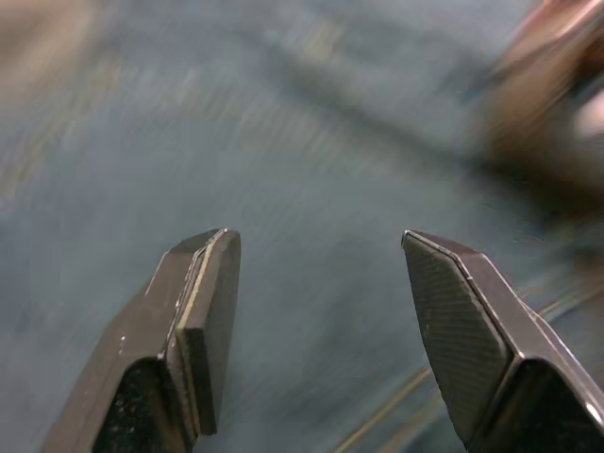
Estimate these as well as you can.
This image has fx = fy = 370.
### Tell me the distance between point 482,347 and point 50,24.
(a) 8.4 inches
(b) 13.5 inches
a

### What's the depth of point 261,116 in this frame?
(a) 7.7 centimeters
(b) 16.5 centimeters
b

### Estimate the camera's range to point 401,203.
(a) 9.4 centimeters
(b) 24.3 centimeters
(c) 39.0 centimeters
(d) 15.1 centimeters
d

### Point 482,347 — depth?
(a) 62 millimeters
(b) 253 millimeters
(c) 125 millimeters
a

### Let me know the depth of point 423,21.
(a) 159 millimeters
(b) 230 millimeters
b

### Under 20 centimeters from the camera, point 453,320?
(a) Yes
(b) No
a

